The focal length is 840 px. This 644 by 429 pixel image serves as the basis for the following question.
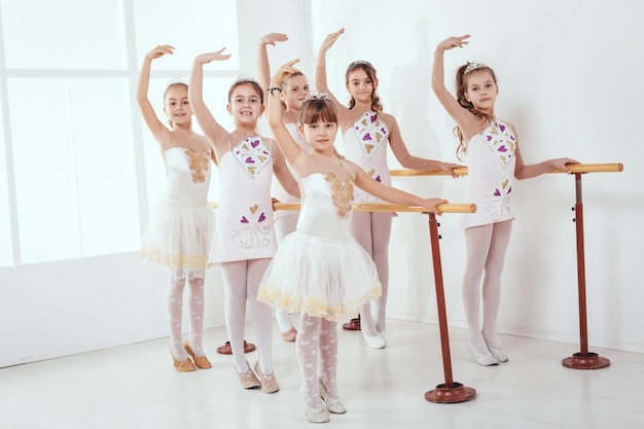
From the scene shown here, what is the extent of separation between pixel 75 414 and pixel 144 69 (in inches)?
62.8

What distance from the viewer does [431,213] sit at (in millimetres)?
3227

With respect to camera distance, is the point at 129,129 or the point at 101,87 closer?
the point at 129,129

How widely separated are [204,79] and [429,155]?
1602 mm

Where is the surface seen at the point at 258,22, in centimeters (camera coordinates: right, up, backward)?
(-40, 121, -531)

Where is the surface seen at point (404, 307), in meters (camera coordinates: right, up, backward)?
(0.50, -0.55, -5.05)

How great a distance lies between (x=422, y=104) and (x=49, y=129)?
3245 mm

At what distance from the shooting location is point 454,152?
465 centimetres

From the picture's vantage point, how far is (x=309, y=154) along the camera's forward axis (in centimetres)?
325

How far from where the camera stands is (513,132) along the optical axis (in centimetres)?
393

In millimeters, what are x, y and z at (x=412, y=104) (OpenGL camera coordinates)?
(520, 636, -4879)

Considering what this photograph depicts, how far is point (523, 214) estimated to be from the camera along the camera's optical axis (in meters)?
4.32

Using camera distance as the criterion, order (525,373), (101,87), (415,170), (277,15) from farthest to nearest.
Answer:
(101,87)
(277,15)
(415,170)
(525,373)

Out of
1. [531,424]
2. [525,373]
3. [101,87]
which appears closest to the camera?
[531,424]

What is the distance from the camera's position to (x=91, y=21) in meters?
6.59

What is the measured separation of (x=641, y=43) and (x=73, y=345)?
327 centimetres

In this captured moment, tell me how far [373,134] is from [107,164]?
2.97m

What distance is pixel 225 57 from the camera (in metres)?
3.77

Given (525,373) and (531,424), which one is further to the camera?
(525,373)

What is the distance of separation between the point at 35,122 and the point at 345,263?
4069 millimetres

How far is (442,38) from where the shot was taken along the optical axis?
4.64 metres

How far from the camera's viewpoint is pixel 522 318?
437cm

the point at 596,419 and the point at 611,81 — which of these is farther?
the point at 611,81
